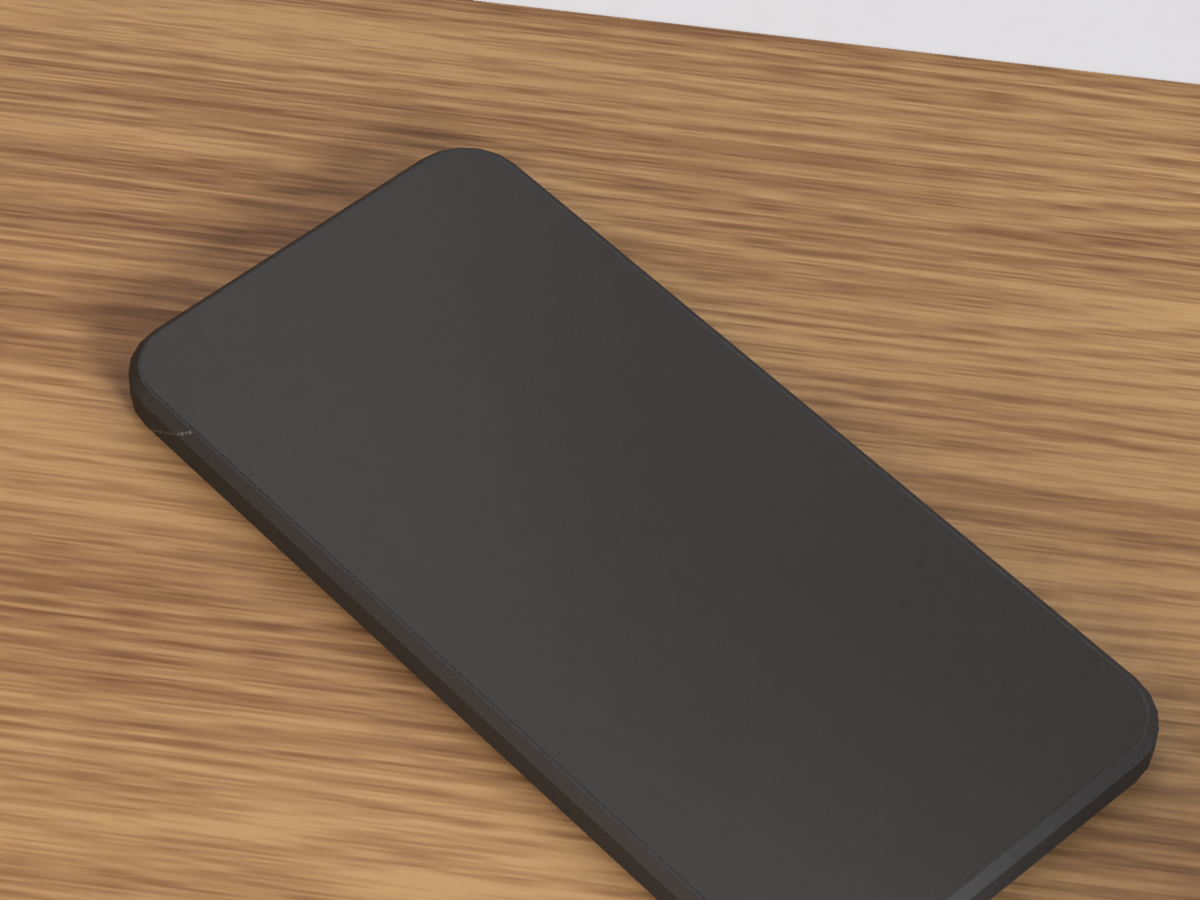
Question: Camera distance of the phone at (x=638, y=555)?
Answer: 61 centimeters

Question: Range to pixel (x=361, y=370)?
Answer: 63 centimeters

Question: What's the depth to pixel (x=199, y=334)?
Answer: 64 centimeters

Question: distance from camera to pixel (x=1051, y=581)?
Answer: 62 centimeters

